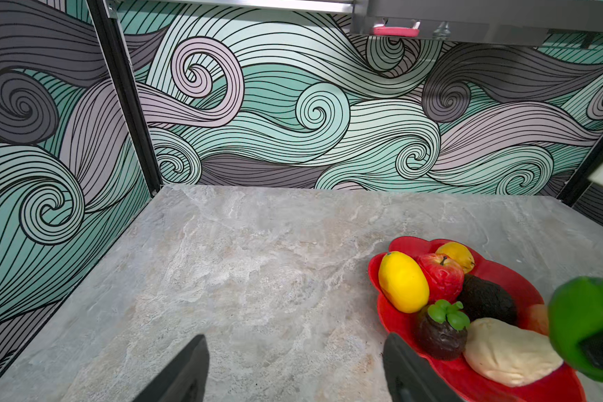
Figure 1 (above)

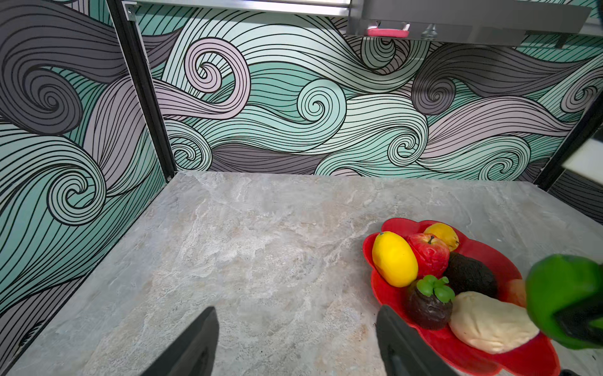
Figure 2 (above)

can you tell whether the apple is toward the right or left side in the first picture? Right.
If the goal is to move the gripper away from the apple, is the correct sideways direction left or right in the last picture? Left.
